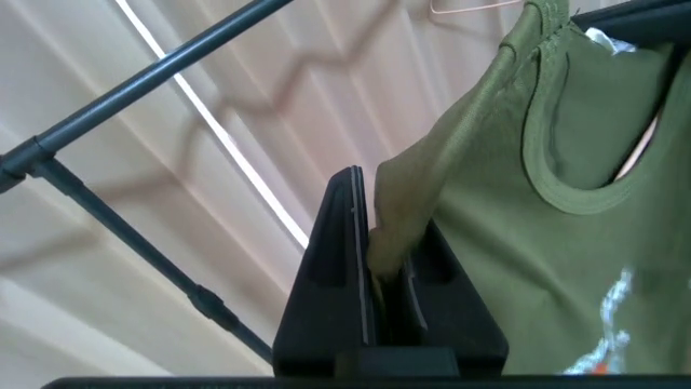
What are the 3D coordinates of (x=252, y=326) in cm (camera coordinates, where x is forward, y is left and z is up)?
(79.2, 19.9, -29.8)

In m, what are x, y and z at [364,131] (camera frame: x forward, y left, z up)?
(0.725, -0.047, 0.127)

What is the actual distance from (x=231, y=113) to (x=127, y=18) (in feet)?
0.59

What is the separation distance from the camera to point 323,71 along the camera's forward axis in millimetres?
617

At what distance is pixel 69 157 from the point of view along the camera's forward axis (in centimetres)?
49.4

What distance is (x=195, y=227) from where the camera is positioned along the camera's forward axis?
0.66 m

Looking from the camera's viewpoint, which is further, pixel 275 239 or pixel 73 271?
pixel 275 239

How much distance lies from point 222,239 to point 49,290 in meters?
0.28

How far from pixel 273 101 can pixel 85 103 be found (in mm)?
276

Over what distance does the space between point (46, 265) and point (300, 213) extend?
420mm

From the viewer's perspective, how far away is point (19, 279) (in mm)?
535

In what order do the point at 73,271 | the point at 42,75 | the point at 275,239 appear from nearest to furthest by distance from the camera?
the point at 42,75 < the point at 73,271 < the point at 275,239

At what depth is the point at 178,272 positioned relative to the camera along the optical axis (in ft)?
1.56

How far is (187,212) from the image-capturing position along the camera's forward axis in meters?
0.64

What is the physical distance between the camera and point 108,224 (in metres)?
0.40

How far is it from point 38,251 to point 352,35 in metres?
0.61

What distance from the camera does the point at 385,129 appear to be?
74.8cm

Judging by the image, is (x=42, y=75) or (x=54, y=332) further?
(x=54, y=332)

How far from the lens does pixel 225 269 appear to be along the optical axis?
2.346 ft

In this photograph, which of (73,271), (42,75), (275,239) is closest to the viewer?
(42,75)

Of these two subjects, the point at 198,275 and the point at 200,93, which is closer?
the point at 200,93

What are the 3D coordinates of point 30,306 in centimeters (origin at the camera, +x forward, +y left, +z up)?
(55.8, 48.9, -17.8)

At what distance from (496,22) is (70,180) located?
2.570ft
